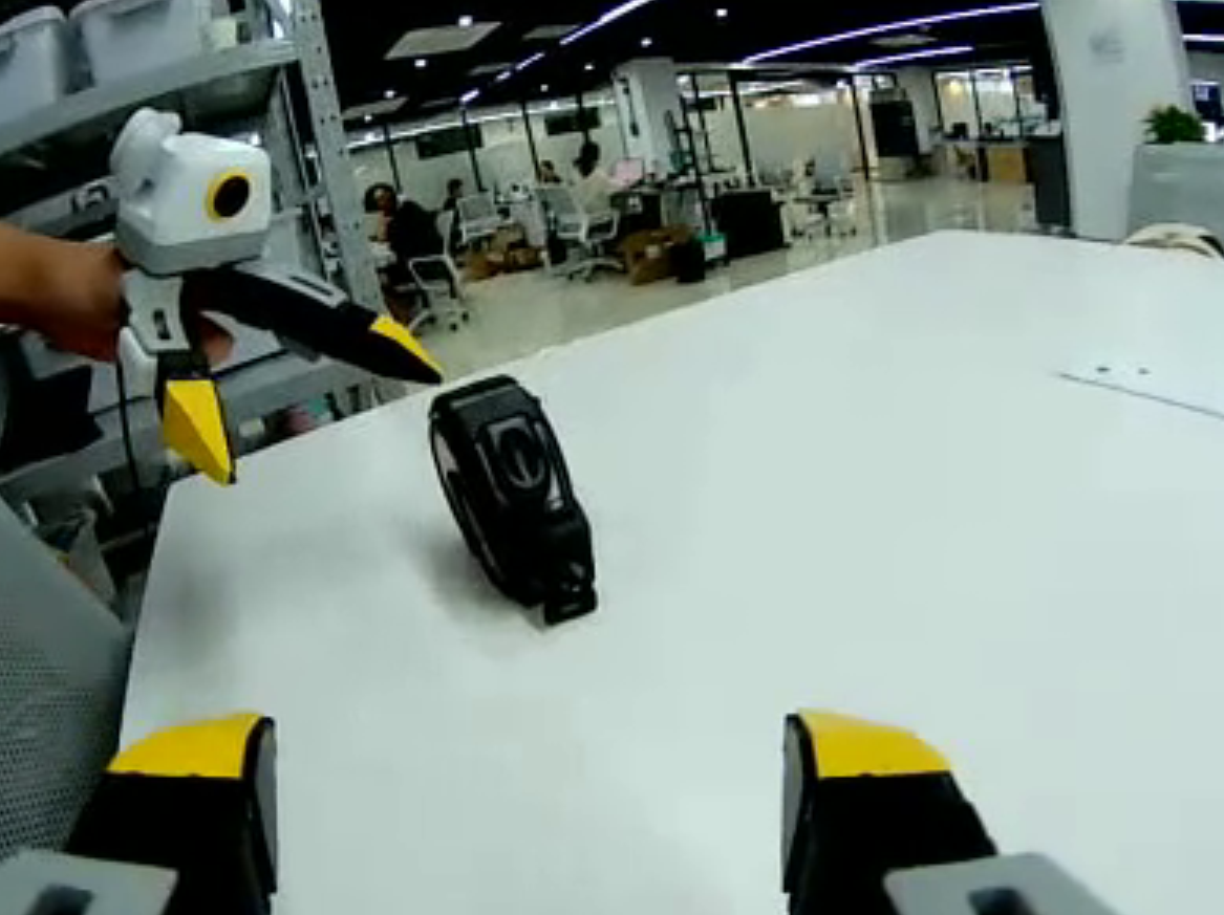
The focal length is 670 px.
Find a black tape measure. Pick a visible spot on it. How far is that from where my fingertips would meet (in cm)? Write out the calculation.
Where the fingertips would meet: at (550, 712), depth ≈ 12.5 cm
Black tape measure: at (498, 457), depth ≈ 26.9 cm
Forward = object depth − fingertip depth = 26.9 − 12.5 = 14.4 cm
Right of the fingertips ≈ -1.7 cm
Down from the fingertips ≈ -4.2 cm
Distance = √(forward² + right² + down²) = √(14.4² + (-1.7)² + (-4.2)²) = 15.1 cm
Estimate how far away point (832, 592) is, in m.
0.23
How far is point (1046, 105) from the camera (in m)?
3.74
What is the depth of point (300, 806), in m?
0.18
